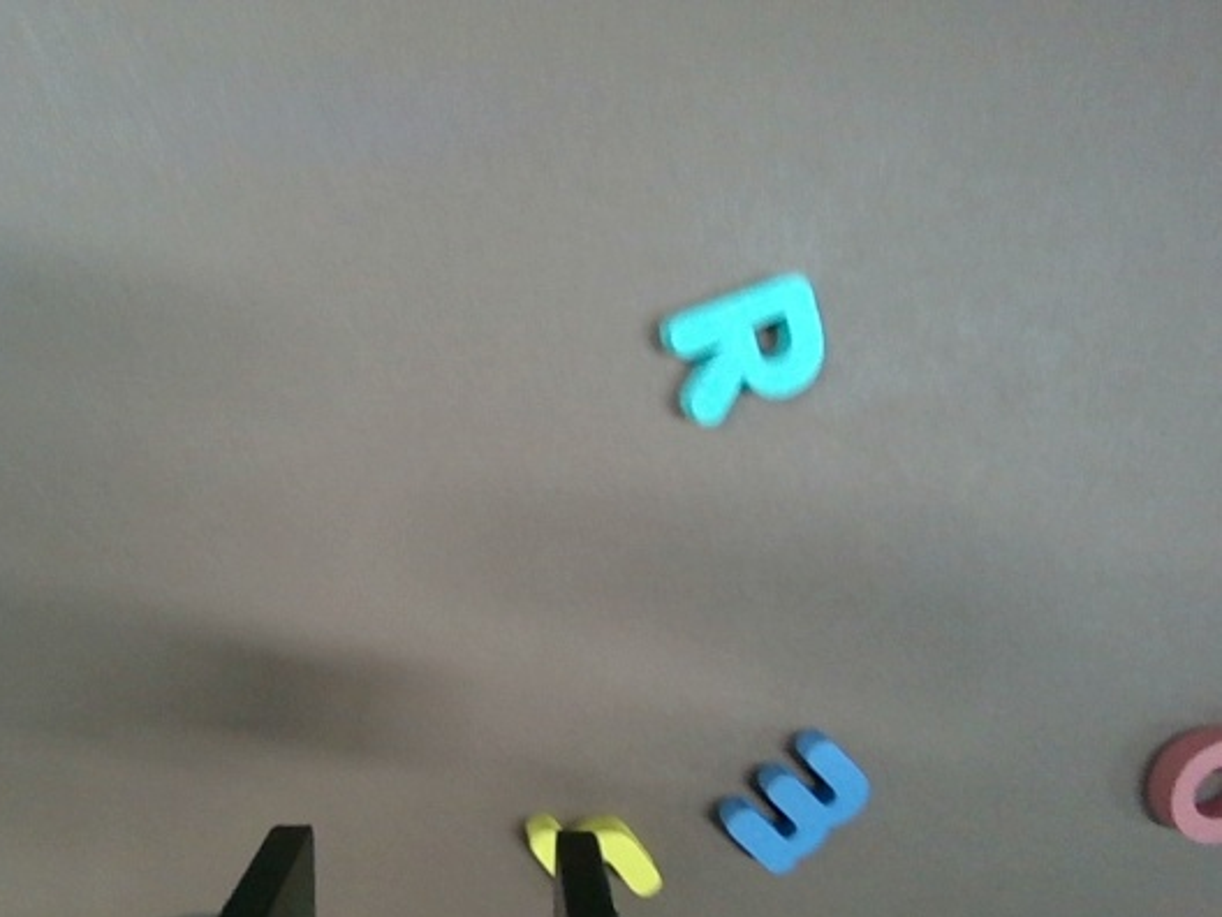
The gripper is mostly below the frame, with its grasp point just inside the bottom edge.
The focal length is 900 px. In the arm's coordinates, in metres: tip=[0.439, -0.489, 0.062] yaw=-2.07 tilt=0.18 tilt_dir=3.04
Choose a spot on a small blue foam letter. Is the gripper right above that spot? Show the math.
Small blue foam letter: at (716, 334)
Going straight down, the gripper lands at: (429, 738)
Offset right in the picture ≈ 0.068 m
Offset up in the picture ≈ 0.100 m
Picture right, in the arm's axes = (cos(yaw), sin(yaw)) = (cos(-2.07), sin(-2.07)) = (-0.479, -0.878)
Picture up, in the arm's axes = (-sin(yaw), cos(yaw)) = (0.878, -0.479)
Move = offset right × picture right + offset up × picture up = 0.068 × (-0.479, -0.878) + 0.100 × (0.878, -0.479) = (0.055, -0.108) m
Goal = tip + move = (0.439, -0.489) + (0.055, -0.108) = (0.494, -0.597) m
Length of the move = √(0.055² + (-0.108)²) = 0.121 m
Lined up (within 0.02 m)? 0.121 ≥ 0.02, so no
